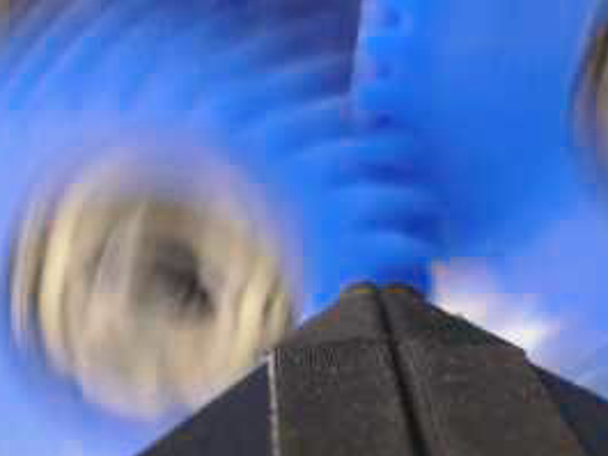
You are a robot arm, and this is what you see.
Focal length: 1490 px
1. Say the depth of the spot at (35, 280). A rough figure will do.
17cm
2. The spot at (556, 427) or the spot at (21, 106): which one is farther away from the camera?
the spot at (21, 106)
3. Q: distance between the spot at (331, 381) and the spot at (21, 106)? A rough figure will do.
7cm
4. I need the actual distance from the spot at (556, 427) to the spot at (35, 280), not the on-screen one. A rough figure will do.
8cm
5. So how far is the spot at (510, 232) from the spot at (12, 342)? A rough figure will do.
6cm
